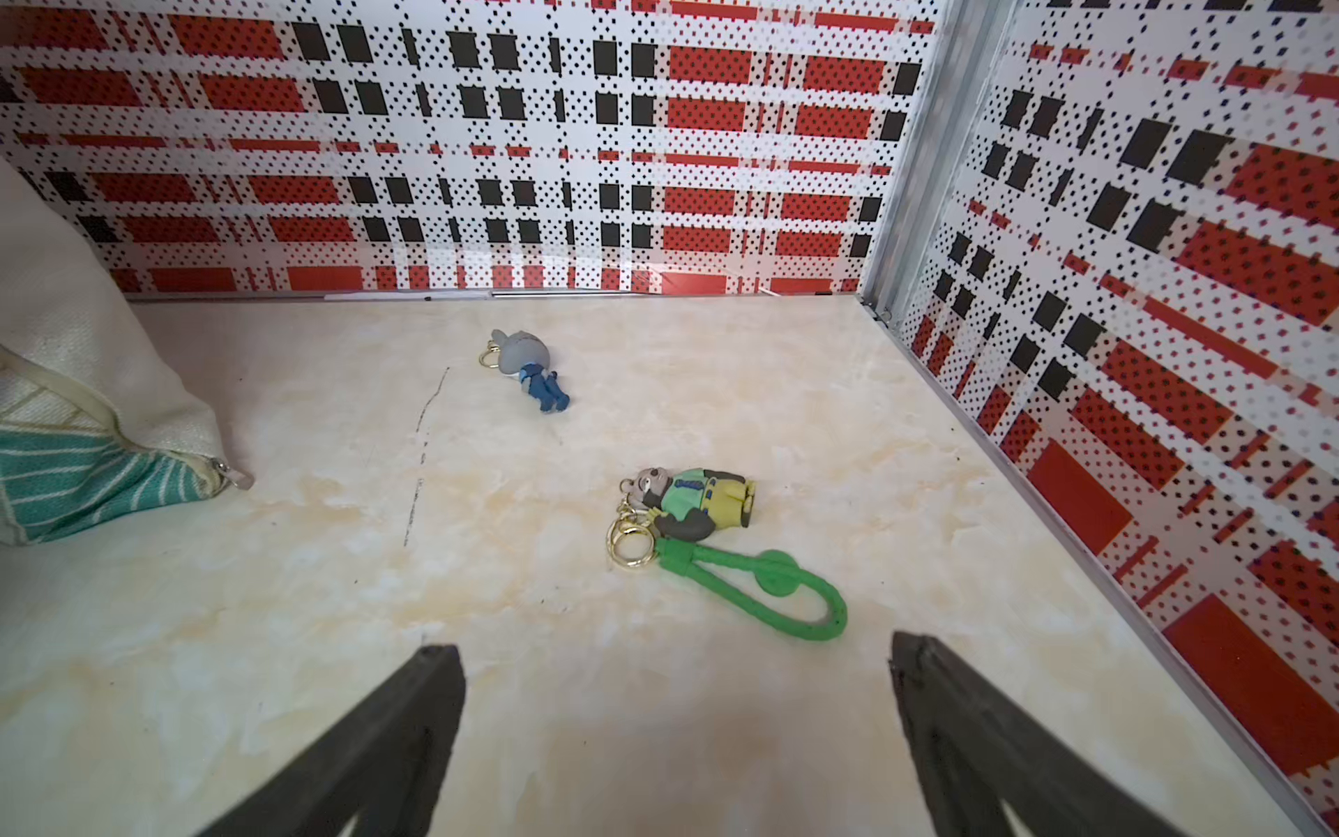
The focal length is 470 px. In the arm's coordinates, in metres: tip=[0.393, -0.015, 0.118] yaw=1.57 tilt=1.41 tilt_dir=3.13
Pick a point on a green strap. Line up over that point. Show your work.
Green strap: pixel (774, 568)
Going straight down, the gripper lands: below the picture
Offset right in the picture ~ 0.053 m
Offset up in the picture ~ 0.098 m
Picture right, in the arm's axes = (cos(yaw), sin(yaw)) = (cos(1.57), sin(1.57)) = (0.001, 1.000)
Picture up, in the arm's axes = (-sin(yaw), cos(yaw)) = (-1.000, 0.001)
Move = offset right * picture right + offset up * picture up = 0.053 * (0.001, 1.000) + 0.098 * (-1.000, 0.001) = (-0.098, 0.053) m
Target = tip + move = (0.393, -0.015) + (-0.098, 0.053) = (0.295, 0.038) m
Length of the move = sqrt((-0.098)**2 + 0.053**2) = 0.111 m
Lined up already (within 0.02 m)? 0.111 >= 0.02, so no
